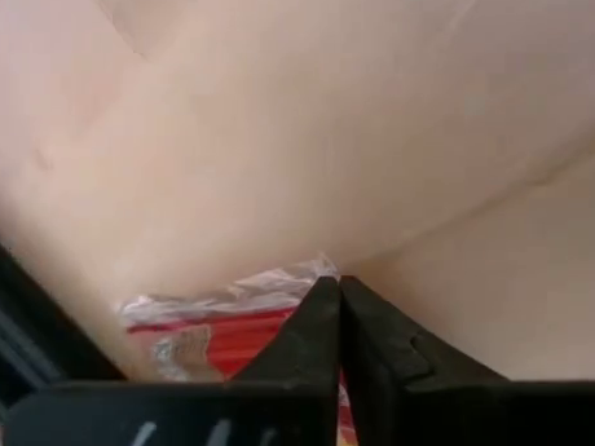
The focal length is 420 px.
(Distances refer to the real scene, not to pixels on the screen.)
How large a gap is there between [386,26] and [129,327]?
147 mm

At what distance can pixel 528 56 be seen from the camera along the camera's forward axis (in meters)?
0.096

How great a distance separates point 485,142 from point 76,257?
0.153m

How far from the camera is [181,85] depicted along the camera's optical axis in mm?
125

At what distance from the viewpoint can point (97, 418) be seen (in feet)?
0.116

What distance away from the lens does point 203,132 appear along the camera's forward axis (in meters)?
0.129

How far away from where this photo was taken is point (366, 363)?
0.247 ft

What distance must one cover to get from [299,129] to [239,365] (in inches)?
3.51

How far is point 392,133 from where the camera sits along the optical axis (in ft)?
0.368

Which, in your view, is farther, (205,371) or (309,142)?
(205,371)

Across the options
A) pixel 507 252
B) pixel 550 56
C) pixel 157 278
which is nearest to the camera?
pixel 550 56

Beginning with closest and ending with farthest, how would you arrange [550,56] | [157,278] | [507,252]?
[550,56], [507,252], [157,278]

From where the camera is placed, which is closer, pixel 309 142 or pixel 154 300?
pixel 309 142

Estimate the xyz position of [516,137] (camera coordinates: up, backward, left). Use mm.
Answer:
(21, -104, -55)

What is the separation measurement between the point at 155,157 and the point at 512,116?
105 mm

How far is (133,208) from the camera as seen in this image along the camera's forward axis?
0.488 feet

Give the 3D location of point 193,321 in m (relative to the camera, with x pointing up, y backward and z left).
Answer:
(-0.037, -0.158, 0.039)

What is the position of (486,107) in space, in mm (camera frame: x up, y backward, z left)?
(28, -103, -47)

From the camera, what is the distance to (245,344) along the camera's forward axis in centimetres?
15.1

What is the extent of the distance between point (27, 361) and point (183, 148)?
0.120 metres

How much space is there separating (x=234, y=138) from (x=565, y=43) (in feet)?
0.287

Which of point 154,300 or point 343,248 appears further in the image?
point 154,300

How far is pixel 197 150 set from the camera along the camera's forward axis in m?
0.132
